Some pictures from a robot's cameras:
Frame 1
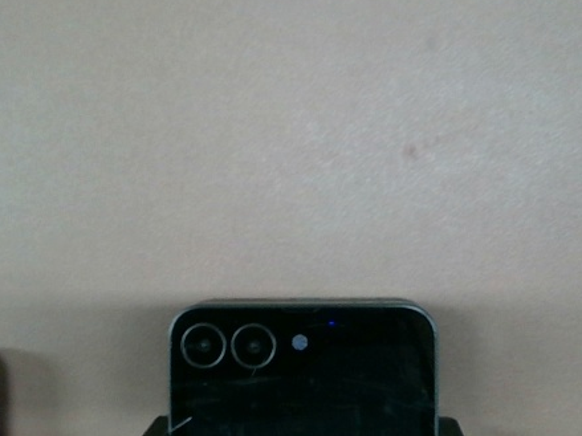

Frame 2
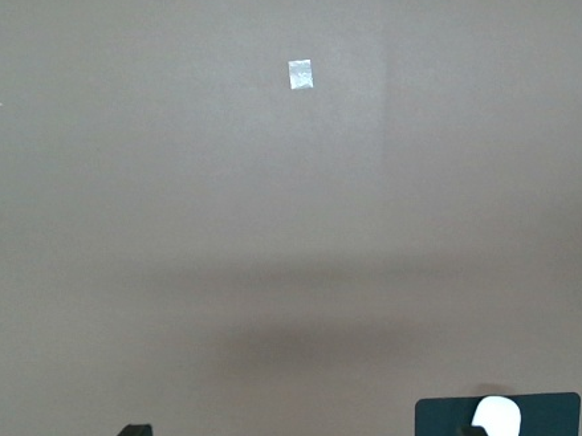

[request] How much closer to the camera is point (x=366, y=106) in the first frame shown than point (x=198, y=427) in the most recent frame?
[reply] 18.6 in
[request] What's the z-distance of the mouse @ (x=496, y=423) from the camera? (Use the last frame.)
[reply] About 23.1 in
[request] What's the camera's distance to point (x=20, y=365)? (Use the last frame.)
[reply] About 24.5 in
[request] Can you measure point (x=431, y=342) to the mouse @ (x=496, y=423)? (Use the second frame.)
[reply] About 5.0 in
